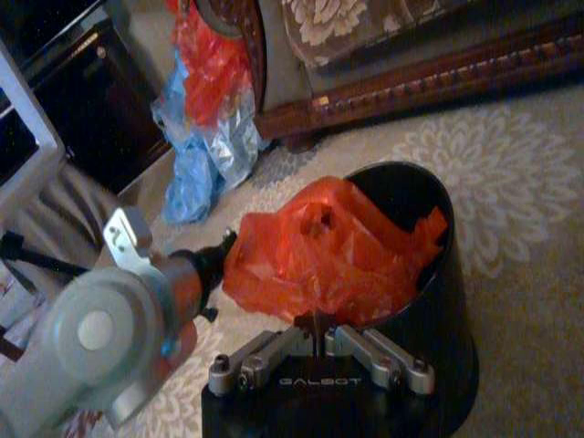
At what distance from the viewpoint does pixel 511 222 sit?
1.948ft

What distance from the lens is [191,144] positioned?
123.7cm

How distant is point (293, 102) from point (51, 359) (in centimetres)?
88.9

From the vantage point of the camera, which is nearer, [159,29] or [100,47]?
[100,47]

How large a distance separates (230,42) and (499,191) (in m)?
0.934

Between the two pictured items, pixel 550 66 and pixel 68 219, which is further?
pixel 68 219

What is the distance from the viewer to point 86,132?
1.964 meters

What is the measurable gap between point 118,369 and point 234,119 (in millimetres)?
1019

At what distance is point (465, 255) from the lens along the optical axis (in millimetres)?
596

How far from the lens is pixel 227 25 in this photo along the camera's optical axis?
92.4 cm

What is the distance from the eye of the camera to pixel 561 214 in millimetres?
554

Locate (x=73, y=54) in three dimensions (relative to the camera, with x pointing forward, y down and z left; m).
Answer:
(1.781, -0.772, 1.343)

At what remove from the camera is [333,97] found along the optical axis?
2.996ft

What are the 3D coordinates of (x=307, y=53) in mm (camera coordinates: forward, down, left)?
(787, -341, -34)

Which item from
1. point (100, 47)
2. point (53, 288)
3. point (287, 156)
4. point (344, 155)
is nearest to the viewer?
point (344, 155)

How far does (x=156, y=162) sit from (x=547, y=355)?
6.736 ft

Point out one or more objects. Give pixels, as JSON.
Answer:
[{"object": "bag", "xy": [328, 246]}]

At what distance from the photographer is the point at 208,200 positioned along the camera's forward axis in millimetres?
1182
